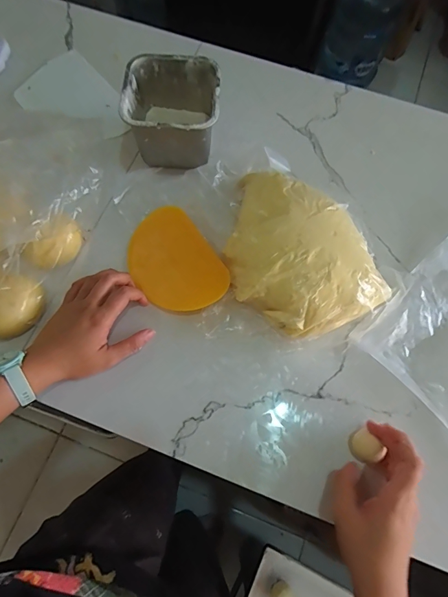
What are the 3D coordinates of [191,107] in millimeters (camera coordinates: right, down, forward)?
(-46, -267, 516)

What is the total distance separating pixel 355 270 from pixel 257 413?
190mm

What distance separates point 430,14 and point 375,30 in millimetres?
535

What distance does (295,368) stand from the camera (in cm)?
41.9

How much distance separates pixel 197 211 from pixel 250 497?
90.4cm

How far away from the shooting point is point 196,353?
0.425 m

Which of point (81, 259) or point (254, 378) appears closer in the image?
point (254, 378)

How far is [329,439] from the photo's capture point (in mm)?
398

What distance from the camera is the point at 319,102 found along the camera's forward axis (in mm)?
555

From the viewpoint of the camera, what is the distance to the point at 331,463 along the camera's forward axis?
1.275 ft

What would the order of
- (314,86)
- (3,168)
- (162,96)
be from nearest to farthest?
(3,168) → (162,96) → (314,86)

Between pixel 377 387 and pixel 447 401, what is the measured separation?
0.248 ft

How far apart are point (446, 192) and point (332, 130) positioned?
18.1 cm

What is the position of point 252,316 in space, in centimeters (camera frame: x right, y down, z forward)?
(3.3, 2.1, 42.7)

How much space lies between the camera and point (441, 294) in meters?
0.454

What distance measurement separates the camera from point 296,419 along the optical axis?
1.335 ft

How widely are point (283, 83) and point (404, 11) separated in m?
1.456

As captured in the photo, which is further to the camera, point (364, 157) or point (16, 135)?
point (364, 157)

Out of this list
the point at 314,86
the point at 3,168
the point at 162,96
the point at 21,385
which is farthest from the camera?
the point at 314,86

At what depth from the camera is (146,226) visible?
481mm

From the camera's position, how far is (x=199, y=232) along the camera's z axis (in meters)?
0.481

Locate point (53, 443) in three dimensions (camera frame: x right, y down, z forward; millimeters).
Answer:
(-518, 441, 1117)

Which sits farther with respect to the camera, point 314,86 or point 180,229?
point 314,86
